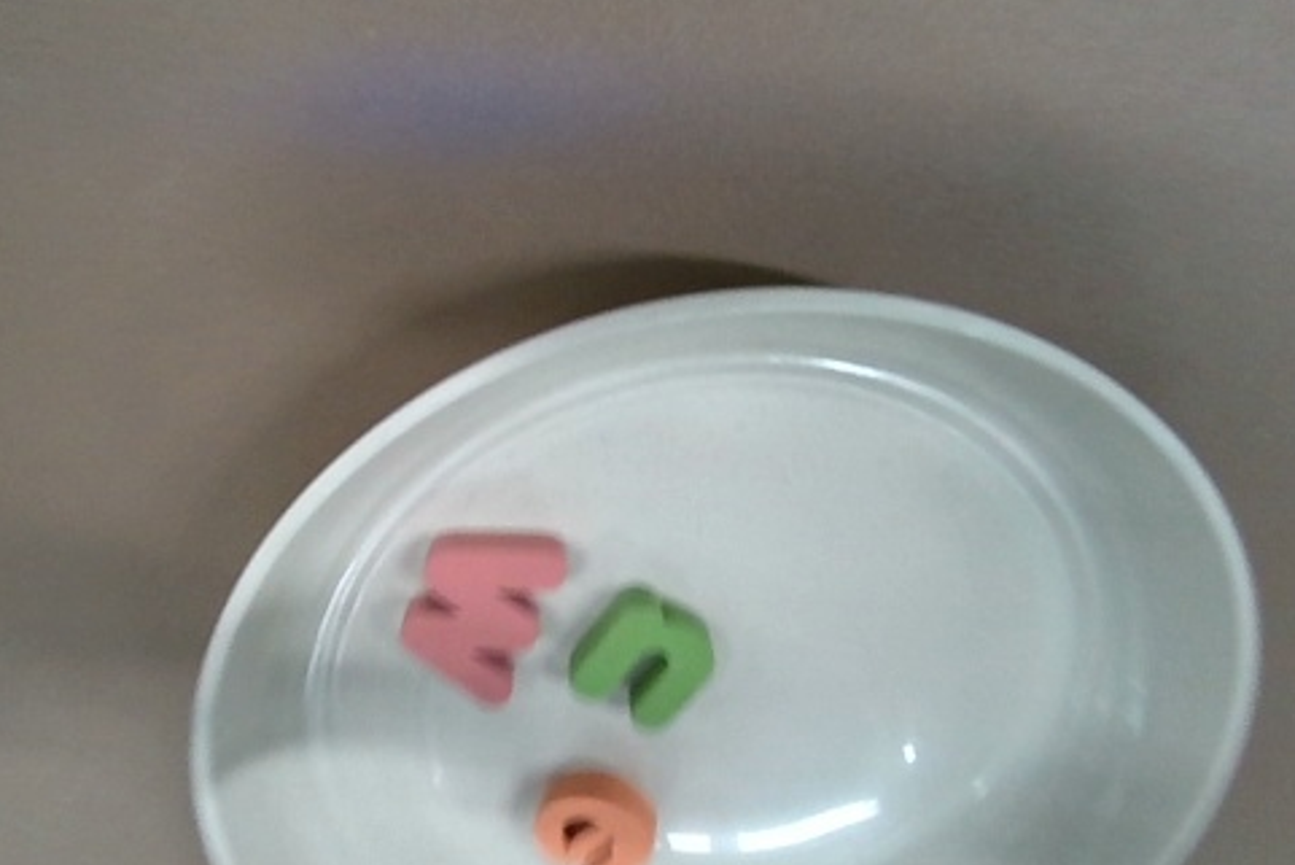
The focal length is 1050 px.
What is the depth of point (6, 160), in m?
0.16
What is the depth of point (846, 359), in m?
0.17
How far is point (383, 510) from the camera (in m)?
0.18
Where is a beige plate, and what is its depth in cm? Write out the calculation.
Pixel: (1008, 588)
Opposite edges: (201, 829), (1247, 563)
Size in the image = √((1247 − 201)² + (829 − 563)²) = 1079 px
Actual size ≈ 19.2 cm
Distance from the camera = focal length × actual size / size in the image = 1050 × 19.2 / 1079 = 18.7 cm
